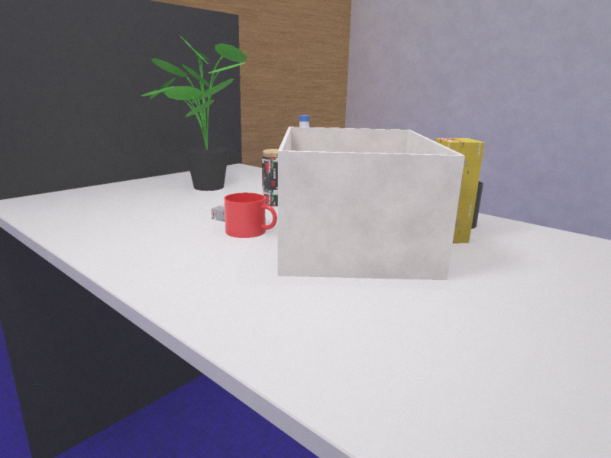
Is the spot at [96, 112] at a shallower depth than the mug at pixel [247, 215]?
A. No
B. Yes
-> A.
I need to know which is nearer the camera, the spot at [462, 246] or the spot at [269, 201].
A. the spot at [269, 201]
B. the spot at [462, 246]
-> B.
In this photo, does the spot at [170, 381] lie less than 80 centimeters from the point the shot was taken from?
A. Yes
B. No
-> B.
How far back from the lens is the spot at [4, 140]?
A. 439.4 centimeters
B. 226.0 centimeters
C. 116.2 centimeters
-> C.
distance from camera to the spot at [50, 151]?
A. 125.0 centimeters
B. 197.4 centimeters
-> A.
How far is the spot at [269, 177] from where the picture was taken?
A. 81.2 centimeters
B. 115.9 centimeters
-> B.
